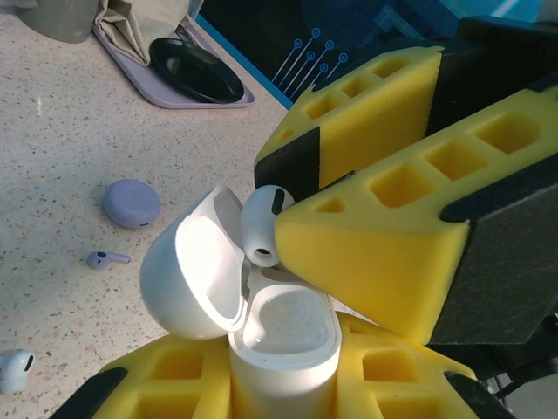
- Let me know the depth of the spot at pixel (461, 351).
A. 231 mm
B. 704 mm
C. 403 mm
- C. 403 mm
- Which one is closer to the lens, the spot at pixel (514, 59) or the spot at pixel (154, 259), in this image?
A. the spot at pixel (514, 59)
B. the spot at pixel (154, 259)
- B. the spot at pixel (154, 259)
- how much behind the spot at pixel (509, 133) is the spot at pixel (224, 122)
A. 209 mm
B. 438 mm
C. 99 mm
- B. 438 mm
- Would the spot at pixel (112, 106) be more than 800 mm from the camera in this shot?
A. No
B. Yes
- A. No
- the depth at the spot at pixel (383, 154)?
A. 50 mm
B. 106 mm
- B. 106 mm
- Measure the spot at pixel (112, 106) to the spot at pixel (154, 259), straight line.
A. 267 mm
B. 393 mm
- B. 393 mm
